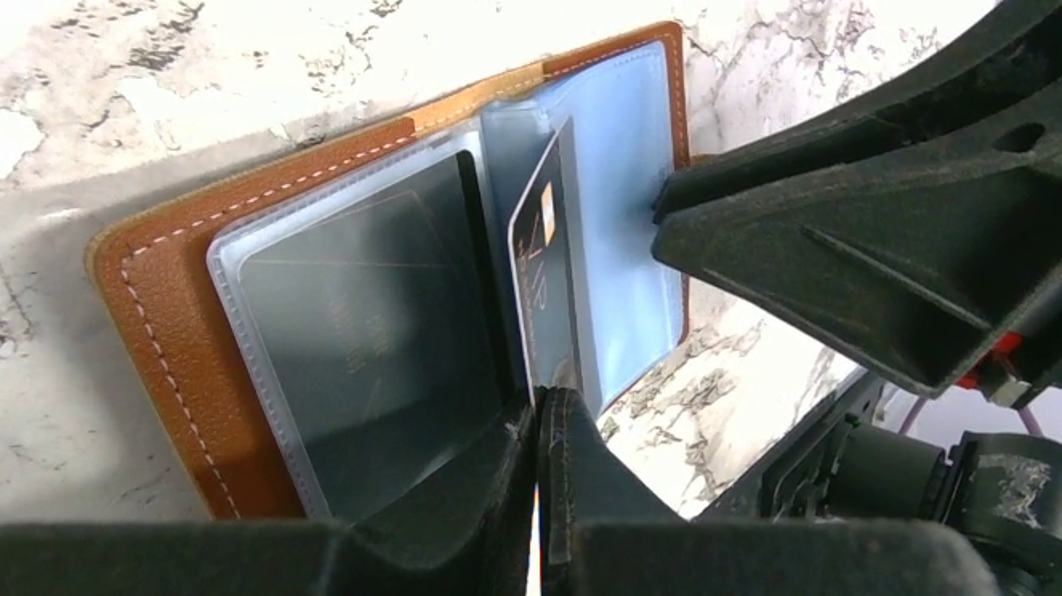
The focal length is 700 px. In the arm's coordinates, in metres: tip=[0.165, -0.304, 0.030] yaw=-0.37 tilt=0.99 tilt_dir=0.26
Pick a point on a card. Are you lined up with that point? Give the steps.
Card: pixel (543, 282)
Spot straight below the gripper: (464, 370)
Error right in the image ≈ 0.009 m
Error up in the image ≈ 0.023 m
Image right, in the arm's axes = (cos(yaw), sin(yaw)) = (cos(-0.37), sin(-0.37)) = (0.932, -0.362)
Image up, in the arm's axes = (-sin(yaw), cos(yaw)) = (0.362, 0.932)
Move = error right × image right + error up × image up = 0.009 × (0.932, -0.362) + 0.023 × (0.362, 0.932) = (0.017, 0.018) m
Goal = tip + move = (0.165, -0.304) + (0.017, 0.018) = (0.182, -0.286) m
Distance to move = √(0.017² + 0.018²) = 0.025 m
Lined up (within 0.02 m)? 0.025 ≥ 0.02, so no
